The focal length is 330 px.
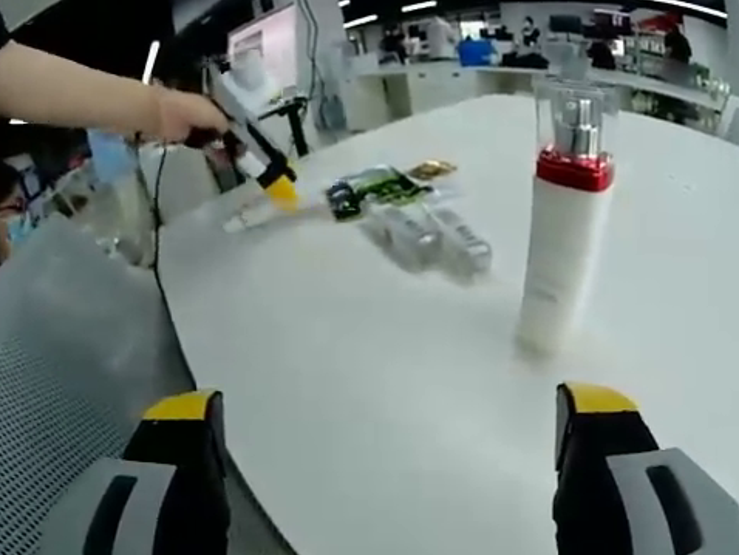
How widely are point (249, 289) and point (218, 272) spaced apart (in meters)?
0.069

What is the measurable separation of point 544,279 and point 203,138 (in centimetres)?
38.9

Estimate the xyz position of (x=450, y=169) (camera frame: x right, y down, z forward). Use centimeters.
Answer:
(12.3, -16.5, 47.0)

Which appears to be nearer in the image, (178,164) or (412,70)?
(178,164)

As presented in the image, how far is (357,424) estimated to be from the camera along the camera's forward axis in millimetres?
188

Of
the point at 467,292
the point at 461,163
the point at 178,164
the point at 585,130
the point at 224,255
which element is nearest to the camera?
the point at 585,130

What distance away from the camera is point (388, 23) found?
4.367m

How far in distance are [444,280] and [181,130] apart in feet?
1.088

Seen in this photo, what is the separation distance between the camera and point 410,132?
27.42 inches

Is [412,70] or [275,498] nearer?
[275,498]

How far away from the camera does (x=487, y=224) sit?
0.332 m

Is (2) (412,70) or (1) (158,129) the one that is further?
(2) (412,70)

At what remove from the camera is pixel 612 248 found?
25.6cm

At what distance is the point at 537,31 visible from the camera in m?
3.947

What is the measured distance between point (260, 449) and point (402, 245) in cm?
21.4

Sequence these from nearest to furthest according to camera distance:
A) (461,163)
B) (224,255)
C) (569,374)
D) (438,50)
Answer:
(569,374)
(224,255)
(461,163)
(438,50)

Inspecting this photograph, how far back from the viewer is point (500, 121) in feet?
2.207

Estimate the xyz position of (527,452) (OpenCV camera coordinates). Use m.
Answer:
(0.085, 0.100, 0.148)

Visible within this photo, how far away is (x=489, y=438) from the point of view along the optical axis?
0.162 metres

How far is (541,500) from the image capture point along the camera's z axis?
0.404 ft

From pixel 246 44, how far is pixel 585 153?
0.941m

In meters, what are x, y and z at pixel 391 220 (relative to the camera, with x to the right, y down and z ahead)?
(0.022, -0.057, 0.321)

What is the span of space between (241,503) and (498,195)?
1.354ft
